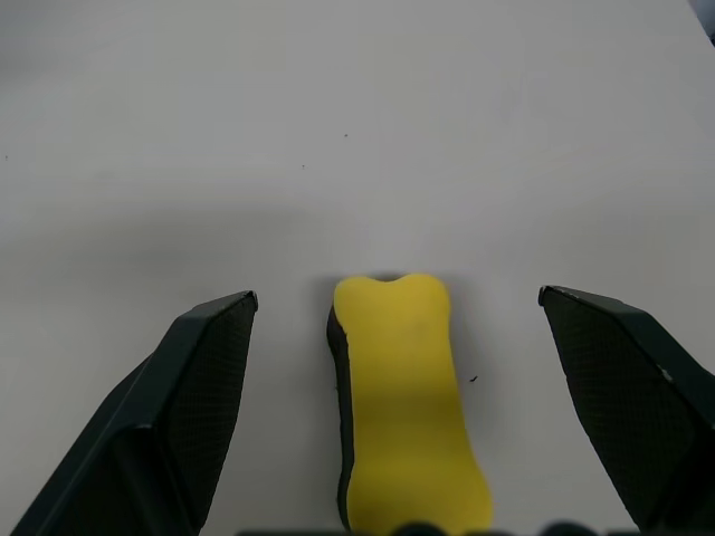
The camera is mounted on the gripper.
Q: the depth at the yellow eraser at (409,396)?
A: Maybe 5 inches.
Q: Need depth of the table at (336,134) from the camera.
A: It's roughly 7 inches from the lens.
Q: Out of the surface at (155,391) and the surface at (415,238), which one is the farther away?
A: The surface at (415,238).
Q: Give me the range from the camera to the surface at (198,322).
A: Somewhere near 3 inches.
Q: From the camera's point of view, how much farther is the surface at (346,222) than the surface at (688,372)?
A: About 4 inches.
Q: So how far away from us is the surface at (449,380) in this picture?
A: 5 inches from the camera.
